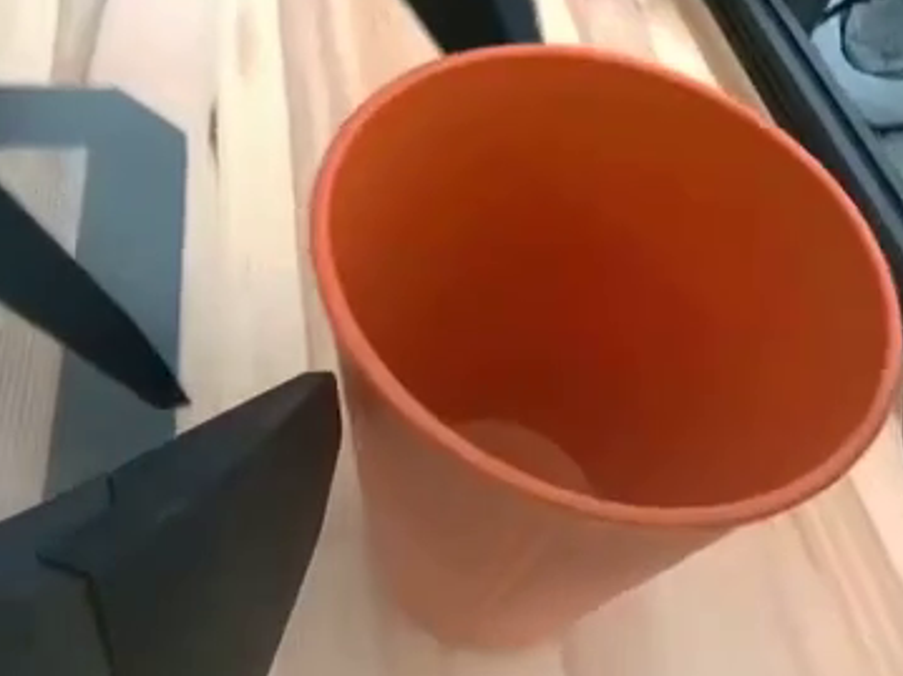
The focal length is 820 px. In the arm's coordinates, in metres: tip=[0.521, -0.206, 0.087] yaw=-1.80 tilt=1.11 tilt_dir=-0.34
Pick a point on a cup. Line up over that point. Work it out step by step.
Cup: pixel (597, 320)
Where the gripper would land: (510, 629)
Gap right in the picture ~ 0.005 m
Gap up in the picture ~ 0.041 m
Picture right, in the arm's axes = (cos(yaw), sin(yaw)) = (cos(-1.80), sin(-1.80)) = (-0.227, -0.974)
Picture up, in the arm's axes = (-sin(yaw), cos(yaw)) = (0.974, -0.227)
Move = gap right * picture right + gap up * picture up = 0.005 * (-0.227, -0.974) + 0.041 * (0.974, -0.227) = (0.039, -0.014) m
Goal = tip + move = (0.521, -0.206) + (0.039, -0.014) = (0.560, -0.220) m
Length of the move = sqrt(0.039**2 + (-0.014)**2) = 0.041 m
Lined up before the move (within 0.02 m)? 0.041 >= 0.02, so no
